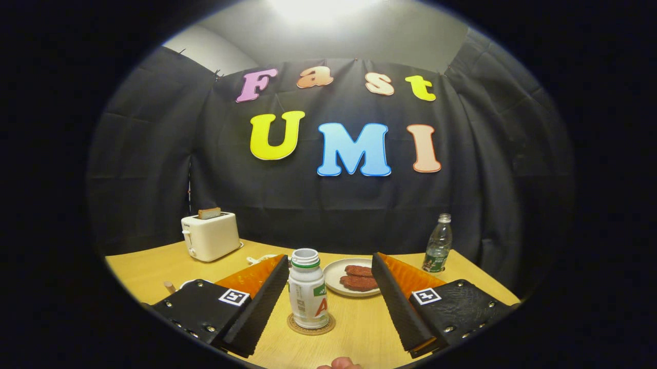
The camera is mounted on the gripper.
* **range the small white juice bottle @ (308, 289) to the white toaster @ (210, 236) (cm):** 44.0
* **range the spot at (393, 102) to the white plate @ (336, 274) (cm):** 98.9
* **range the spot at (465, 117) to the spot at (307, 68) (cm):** 108.2
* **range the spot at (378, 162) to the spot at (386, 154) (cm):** 6.9
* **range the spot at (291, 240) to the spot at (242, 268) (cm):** 37.9
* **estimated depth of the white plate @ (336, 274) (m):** 0.429
